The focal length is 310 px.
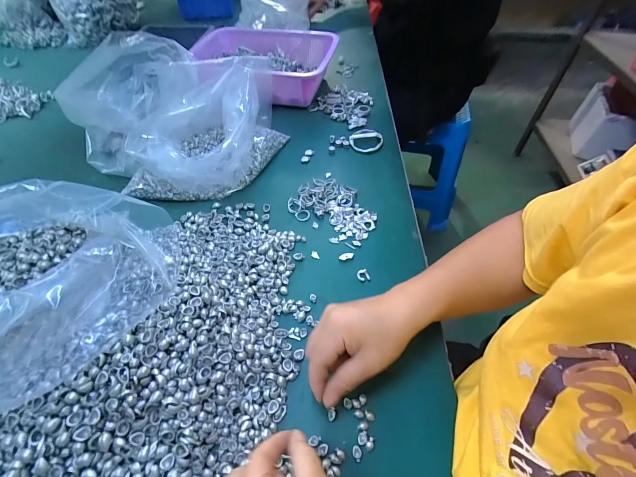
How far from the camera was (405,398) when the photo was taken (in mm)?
307

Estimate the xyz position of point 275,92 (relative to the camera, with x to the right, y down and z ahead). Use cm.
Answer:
(-8.4, -28.8, 61.9)

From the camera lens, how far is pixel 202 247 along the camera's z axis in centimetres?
42.4

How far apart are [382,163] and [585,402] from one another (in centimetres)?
41.4

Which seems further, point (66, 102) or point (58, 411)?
point (66, 102)

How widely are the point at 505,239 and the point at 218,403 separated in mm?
327

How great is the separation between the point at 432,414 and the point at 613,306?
0.622 ft

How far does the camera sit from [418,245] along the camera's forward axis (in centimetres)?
43.0

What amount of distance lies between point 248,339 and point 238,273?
0.089m

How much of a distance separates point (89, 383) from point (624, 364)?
1.260 ft

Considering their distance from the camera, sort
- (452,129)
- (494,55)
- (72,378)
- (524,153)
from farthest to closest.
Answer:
1. (524,153)
2. (452,129)
3. (494,55)
4. (72,378)

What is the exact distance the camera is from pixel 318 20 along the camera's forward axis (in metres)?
0.902

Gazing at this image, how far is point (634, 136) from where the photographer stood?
1086 millimetres

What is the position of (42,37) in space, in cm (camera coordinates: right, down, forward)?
(-80.5, -58.6, 91.4)

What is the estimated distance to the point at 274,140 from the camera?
21.94 inches

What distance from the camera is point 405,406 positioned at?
30.2cm

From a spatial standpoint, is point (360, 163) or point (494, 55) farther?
point (494, 55)

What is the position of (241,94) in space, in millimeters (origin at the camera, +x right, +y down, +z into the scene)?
(-122, -230, 499)

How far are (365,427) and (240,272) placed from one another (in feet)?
0.707

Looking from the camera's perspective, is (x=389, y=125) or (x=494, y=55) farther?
(x=494, y=55)

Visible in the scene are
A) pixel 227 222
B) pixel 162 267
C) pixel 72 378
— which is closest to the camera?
pixel 72 378

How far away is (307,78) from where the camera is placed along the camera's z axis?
0.572 meters

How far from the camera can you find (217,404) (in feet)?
0.966
